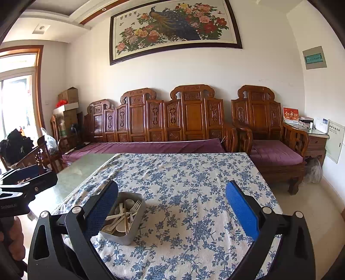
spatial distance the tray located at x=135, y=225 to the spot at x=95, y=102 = 6.6 ft
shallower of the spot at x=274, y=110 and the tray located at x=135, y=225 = the tray located at x=135, y=225
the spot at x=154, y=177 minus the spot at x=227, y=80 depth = -2.2 ft
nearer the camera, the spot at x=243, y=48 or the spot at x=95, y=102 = the spot at x=243, y=48
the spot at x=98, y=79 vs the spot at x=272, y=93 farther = the spot at x=98, y=79
